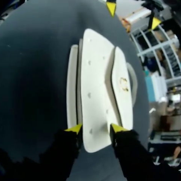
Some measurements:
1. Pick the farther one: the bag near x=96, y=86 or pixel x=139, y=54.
pixel x=139, y=54
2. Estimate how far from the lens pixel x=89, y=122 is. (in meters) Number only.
0.095
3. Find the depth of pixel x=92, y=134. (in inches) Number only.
3.6
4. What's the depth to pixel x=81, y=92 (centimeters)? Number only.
9.6
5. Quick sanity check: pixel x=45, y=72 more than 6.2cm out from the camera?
Yes
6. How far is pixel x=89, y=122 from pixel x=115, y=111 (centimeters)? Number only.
5.2
